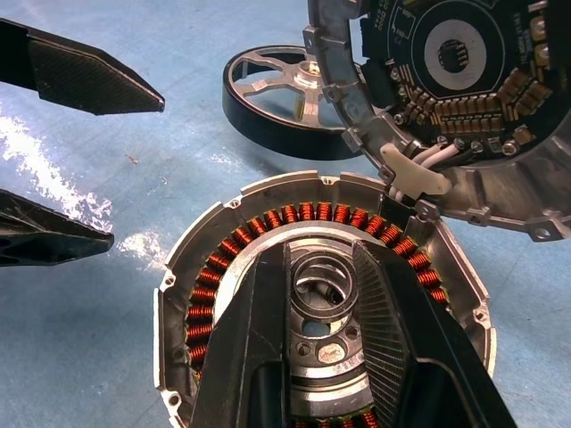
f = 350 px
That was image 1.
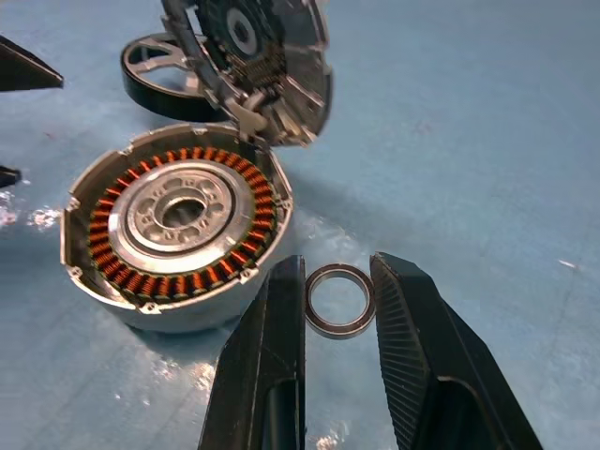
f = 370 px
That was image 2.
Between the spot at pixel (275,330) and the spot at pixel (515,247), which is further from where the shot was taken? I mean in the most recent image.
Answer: spot at pixel (515,247)
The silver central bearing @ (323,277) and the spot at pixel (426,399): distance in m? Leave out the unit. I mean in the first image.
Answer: 0.055
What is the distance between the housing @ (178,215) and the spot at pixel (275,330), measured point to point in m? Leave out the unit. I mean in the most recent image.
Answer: 0.111
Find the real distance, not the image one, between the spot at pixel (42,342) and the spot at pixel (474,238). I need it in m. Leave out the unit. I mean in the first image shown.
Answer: 0.185
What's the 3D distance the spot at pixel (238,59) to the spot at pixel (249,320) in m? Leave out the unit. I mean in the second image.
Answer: 0.120
